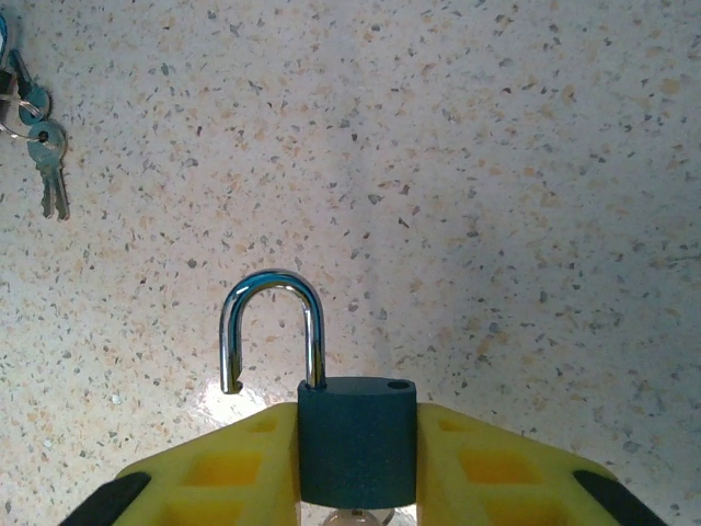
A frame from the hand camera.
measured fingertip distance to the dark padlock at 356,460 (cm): 1.3
